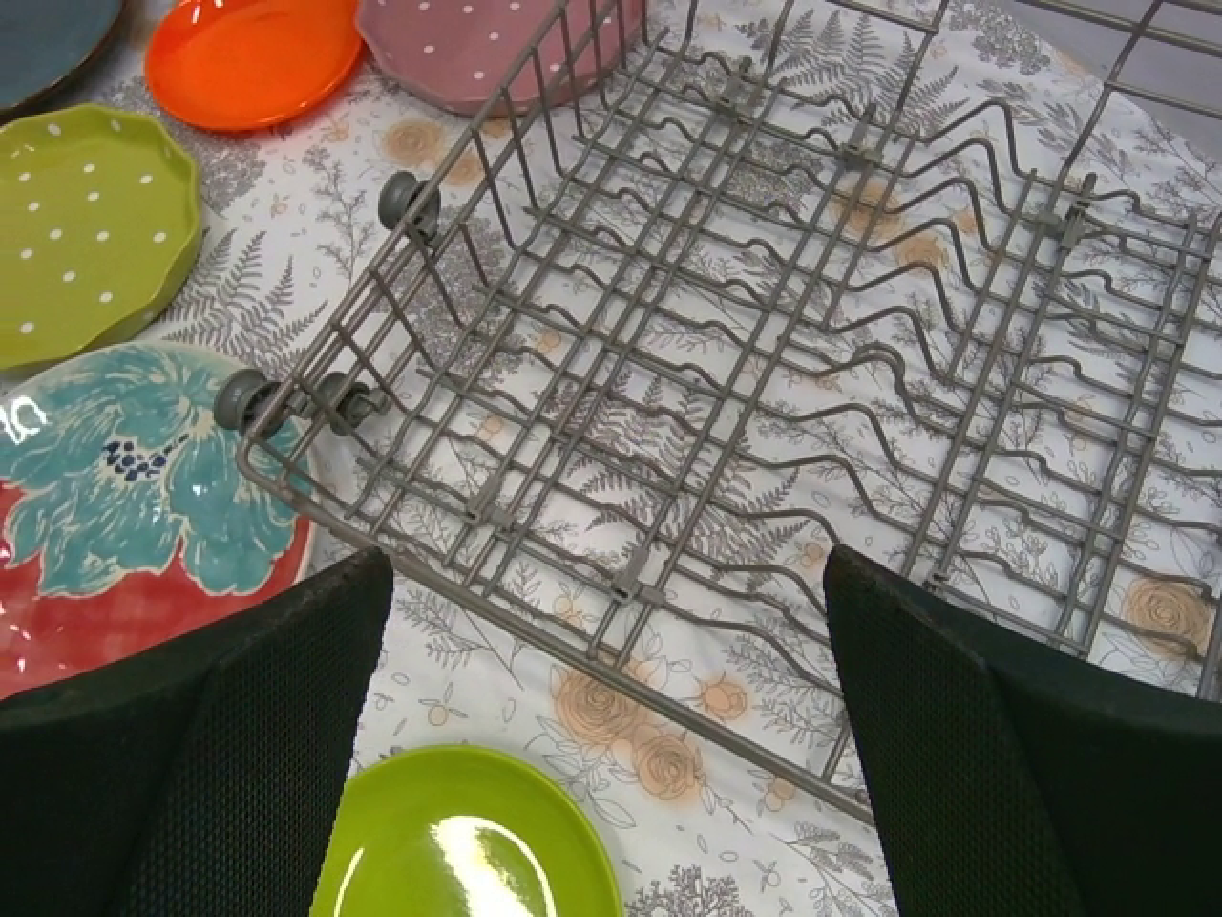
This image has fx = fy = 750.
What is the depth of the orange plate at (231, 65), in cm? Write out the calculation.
Actual span ≈ 14.4 cm
Opposite edges: (146, 65), (352, 65)
Span in the image = 352 − 146 = 206 px
Depth = focal length × actual span ÷ span in the image = 750 × 14.4 ÷ 206 = 52.4 cm
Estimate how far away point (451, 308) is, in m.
0.403
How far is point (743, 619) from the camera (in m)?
0.356
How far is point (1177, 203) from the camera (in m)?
0.424
